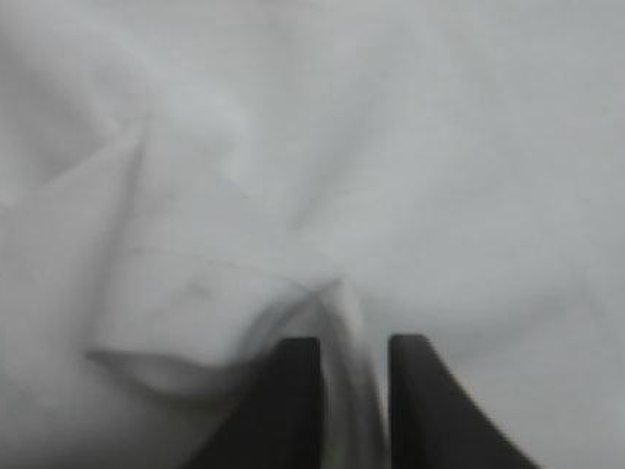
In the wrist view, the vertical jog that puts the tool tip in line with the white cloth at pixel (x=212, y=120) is 4 cm up.
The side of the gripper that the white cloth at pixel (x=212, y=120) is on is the left.
